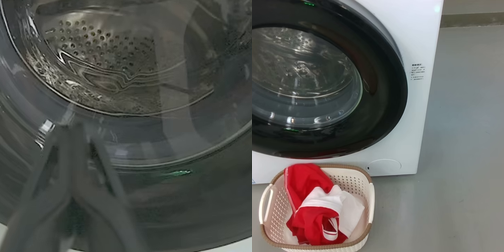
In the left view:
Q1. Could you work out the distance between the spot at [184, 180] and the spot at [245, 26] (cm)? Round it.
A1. Estimated: 15 centimetres.

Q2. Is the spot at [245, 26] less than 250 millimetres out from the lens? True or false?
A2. False

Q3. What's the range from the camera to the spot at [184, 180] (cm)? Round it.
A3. Maybe 39 centimetres.

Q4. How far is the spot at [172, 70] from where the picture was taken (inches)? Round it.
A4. Close to 14 inches.

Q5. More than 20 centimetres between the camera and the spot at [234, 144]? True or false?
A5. True

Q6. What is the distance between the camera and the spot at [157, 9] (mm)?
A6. It's about 337 millimetres away.

